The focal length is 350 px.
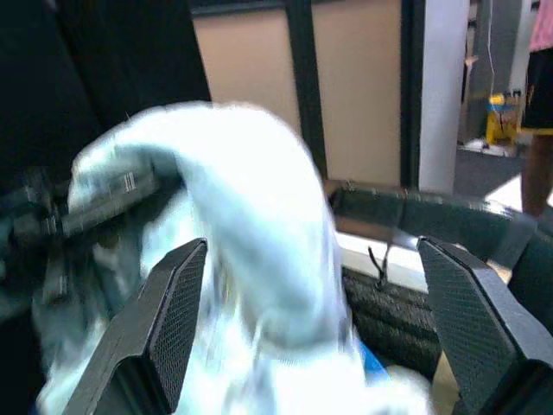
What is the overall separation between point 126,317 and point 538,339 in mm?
82

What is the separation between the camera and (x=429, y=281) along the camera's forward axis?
0.103 metres

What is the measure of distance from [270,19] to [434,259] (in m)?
0.811

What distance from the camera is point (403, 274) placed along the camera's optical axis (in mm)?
300

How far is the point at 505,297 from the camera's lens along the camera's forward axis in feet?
0.248

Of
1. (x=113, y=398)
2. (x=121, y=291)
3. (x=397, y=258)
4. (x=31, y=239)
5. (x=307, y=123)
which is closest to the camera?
(x=113, y=398)

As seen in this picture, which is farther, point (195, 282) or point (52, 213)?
point (52, 213)

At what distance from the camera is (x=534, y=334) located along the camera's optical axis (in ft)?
0.222

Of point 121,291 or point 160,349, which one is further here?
point 121,291

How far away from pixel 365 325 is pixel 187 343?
23.7cm

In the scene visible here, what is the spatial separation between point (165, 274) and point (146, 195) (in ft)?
0.373

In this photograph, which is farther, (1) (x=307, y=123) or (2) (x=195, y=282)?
(1) (x=307, y=123)

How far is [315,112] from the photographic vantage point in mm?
895

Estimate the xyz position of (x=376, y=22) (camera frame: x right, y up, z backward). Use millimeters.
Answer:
(258, 469, -903)

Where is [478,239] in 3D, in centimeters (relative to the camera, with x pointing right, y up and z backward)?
(17.3, -3.1, -30.0)

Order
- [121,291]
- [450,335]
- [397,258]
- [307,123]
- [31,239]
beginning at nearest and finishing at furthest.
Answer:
[450,335], [31,239], [121,291], [397,258], [307,123]

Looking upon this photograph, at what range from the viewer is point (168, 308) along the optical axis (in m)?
0.076

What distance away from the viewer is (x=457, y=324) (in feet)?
0.282

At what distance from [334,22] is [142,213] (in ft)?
2.717

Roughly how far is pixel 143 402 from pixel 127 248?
13.7cm

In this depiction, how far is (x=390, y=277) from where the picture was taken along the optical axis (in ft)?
1.004

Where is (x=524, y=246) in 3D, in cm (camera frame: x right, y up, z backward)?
(19.3, -3.4, -27.1)

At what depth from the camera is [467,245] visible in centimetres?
30.5
